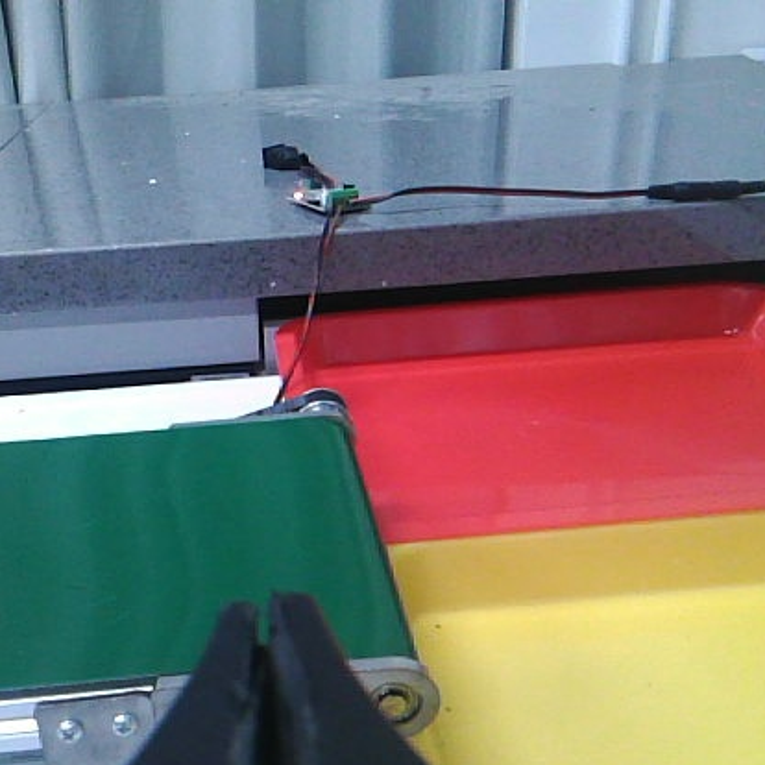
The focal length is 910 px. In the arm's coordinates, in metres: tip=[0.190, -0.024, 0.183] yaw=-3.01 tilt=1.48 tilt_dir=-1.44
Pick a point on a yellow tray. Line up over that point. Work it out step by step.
Yellow tray: pixel (634, 684)
Spot straight below the gripper: below the image
Error right in the image ≈ 0.126 m
Error up in the image ≈ 0.171 m
Image right, in the arm's axes = (cos(yaw), sin(yaw)) = (cos(-3.01), sin(-3.01)) = (-0.991, -0.131)
Image up, in the arm's axes = (-sin(yaw), cos(yaw)) = (0.131, -0.991)
Move = error right × image right + error up × image up = 0.126 × (-0.991, -0.131) + 0.171 × (0.131, -0.991) = (-0.102, -0.186) m
Target = tip + move = (0.190, -0.024) + (-0.102, -0.186) = (0.088, -0.210) m
Length of the move = √((-0.102)² + (-0.186)²) = 0.212 m
Lined up to begin with (within 0.02 m)? 0.212 ≥ 0.02, so no
